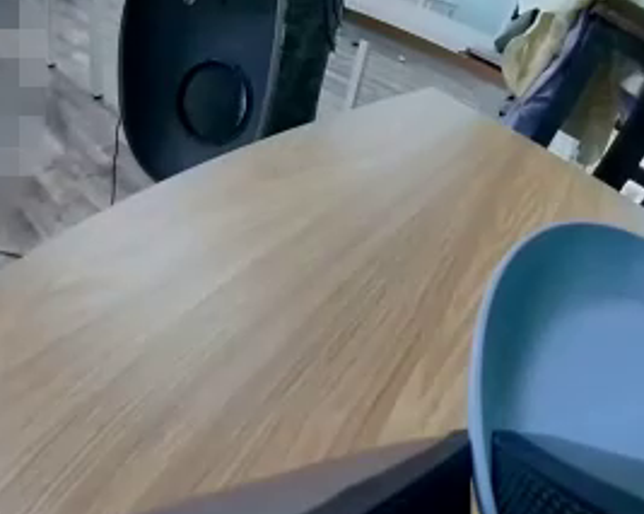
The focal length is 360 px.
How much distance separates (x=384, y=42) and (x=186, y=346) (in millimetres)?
981

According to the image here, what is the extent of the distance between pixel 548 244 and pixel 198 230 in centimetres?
18.6

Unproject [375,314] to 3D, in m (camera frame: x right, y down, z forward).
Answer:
(0.027, 0.030, 0.191)

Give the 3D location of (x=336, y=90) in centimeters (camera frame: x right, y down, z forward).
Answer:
(4.9, -118.8, 256.8)

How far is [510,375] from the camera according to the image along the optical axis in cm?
12.5

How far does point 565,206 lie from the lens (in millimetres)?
328

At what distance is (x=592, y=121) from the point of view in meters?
0.545

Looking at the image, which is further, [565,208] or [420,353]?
[565,208]

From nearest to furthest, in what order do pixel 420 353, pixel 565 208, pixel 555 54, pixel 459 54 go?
pixel 420 353
pixel 565 208
pixel 555 54
pixel 459 54

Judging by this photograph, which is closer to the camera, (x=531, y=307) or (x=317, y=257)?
(x=531, y=307)

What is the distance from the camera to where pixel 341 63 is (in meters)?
3.052

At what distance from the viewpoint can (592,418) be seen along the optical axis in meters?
0.117

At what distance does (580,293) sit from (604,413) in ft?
0.190

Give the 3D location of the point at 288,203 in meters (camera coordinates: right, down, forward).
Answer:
(-0.022, -0.034, 0.248)

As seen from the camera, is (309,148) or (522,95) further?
(522,95)

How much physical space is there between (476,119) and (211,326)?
447 mm

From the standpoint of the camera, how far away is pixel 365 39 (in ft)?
3.059

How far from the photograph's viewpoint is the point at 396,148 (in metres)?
0.338

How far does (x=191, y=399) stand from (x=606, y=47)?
668mm

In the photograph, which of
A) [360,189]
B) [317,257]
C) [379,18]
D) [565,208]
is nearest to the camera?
[317,257]

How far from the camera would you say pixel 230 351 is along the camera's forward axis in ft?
0.549

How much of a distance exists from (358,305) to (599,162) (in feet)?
1.902

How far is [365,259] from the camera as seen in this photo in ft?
0.725
